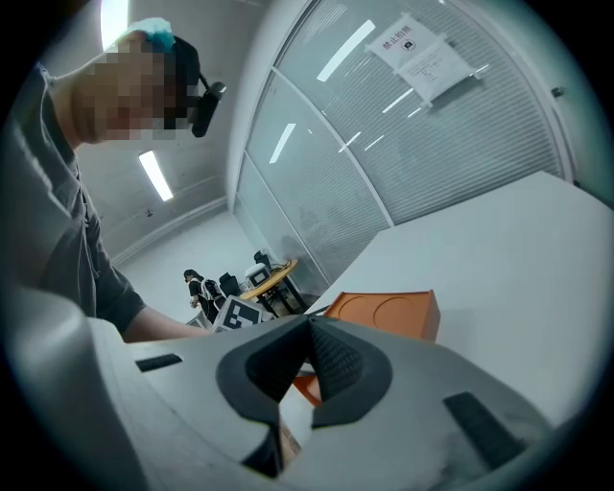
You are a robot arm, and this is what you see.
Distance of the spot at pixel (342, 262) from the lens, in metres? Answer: About 1.440 m from the camera.
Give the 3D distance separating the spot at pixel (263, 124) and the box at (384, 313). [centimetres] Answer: Somewhere around 177.2 cm.
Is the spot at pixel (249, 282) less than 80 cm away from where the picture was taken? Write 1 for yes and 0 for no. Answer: 0
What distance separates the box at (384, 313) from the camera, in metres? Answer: Estimated at 0.250 m.
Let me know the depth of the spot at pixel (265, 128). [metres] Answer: 1.219 m from the camera.
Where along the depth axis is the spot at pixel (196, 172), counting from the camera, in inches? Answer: Approximately 103.2 in.
